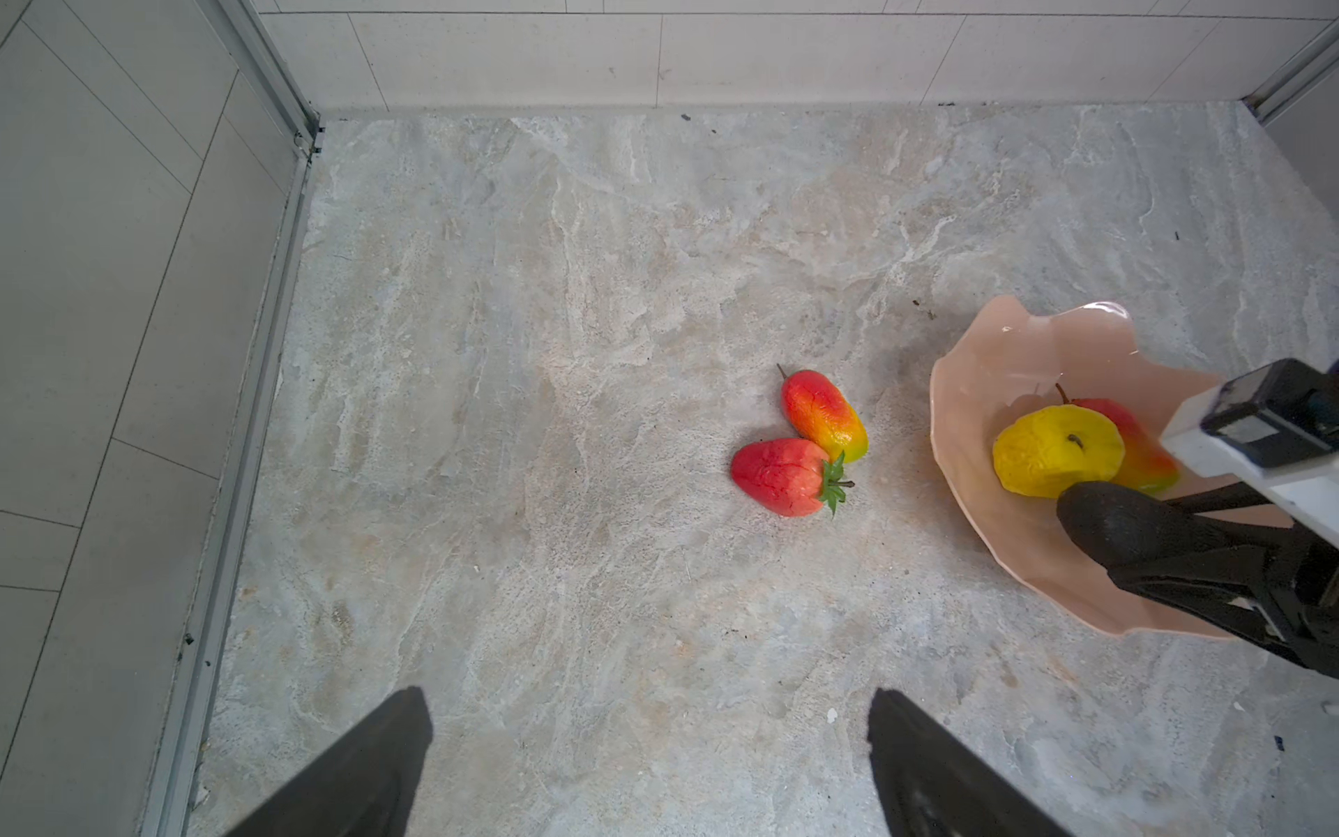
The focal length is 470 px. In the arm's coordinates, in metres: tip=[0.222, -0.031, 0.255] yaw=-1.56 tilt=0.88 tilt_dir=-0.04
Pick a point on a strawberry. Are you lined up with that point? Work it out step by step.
Strawberry: pixel (778, 476)
Going straight down, the gripper lands at: (628, 668)
Gap right in the image ≈ 0.109 m
Gap up in the image ≈ 0.120 m
Image right, in the arm's axes = (cos(yaw), sin(yaw)) = (cos(-1.56), sin(-1.56)) = (0.011, -1.000)
Image up, in the arm's axes = (-sin(yaw), cos(yaw)) = (1.000, 0.011)
Move = gap right * image right + gap up * image up = 0.109 * (0.011, -1.000) + 0.120 * (1.000, 0.011) = (0.121, -0.108) m
New position = tip + move = (0.222, -0.031) + (0.121, -0.108) = (0.343, -0.139) m
Length of the move = sqrt(0.121^2 + (-0.108)^2) = 0.162 m
Lined up (within 0.02 m)? 0.162 >= 0.02, so no
